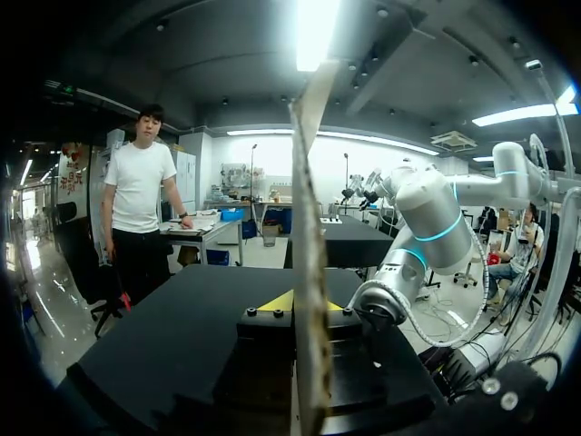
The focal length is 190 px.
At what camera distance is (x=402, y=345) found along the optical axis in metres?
0.305

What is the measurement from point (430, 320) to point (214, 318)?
5.760 feet

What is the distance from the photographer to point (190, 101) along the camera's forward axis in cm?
316.9

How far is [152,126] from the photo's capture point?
0.776 meters

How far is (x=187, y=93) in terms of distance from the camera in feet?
9.638

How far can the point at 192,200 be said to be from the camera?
3765 mm

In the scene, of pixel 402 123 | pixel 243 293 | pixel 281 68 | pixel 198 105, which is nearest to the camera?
pixel 243 293

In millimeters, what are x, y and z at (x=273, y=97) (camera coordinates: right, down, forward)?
(-599, -2967, 3723)

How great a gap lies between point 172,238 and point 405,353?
4.841 feet

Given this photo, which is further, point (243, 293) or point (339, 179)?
point (339, 179)

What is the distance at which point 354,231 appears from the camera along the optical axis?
1.415 meters

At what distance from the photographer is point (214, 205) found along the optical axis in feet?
13.840

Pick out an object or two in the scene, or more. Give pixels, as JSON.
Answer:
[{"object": "cardboard", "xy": [309, 228]}]

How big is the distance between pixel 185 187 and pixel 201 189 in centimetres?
54.5

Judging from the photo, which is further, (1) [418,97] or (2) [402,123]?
(2) [402,123]

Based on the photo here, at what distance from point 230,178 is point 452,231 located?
4.860 meters

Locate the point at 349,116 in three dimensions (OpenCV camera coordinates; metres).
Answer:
(1.207, -2.627, 4.009)

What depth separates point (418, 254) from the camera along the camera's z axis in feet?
1.098
